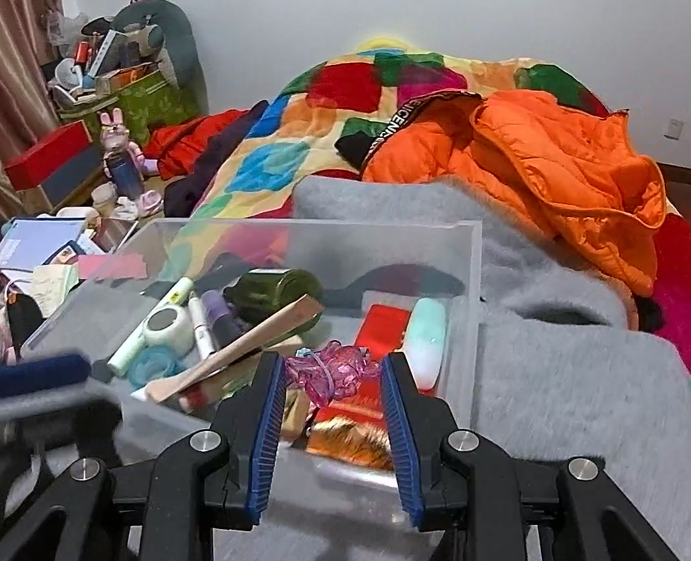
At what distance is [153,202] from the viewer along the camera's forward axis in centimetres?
100.5

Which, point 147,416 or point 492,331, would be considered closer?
point 147,416

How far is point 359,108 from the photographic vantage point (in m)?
0.725

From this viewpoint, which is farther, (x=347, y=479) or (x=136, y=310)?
(x=136, y=310)

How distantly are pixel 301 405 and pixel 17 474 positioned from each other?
0.148 meters

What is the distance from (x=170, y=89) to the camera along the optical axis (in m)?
1.575

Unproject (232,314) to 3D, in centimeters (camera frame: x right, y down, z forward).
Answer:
(-8.0, 2.5, 27.6)

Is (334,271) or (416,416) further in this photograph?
(334,271)

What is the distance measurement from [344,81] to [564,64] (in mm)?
1153

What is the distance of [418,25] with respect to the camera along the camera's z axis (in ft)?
4.448

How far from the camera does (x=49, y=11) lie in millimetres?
1291

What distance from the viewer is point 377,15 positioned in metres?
1.364

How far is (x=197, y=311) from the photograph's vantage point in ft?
0.983

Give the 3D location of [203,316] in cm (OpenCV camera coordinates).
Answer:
(-10.8, 2.8, 29.3)

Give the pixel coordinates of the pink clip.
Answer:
(333, 372)

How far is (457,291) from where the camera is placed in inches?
10.17

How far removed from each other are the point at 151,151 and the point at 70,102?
2.764ft

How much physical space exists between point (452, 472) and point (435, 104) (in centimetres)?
50.1
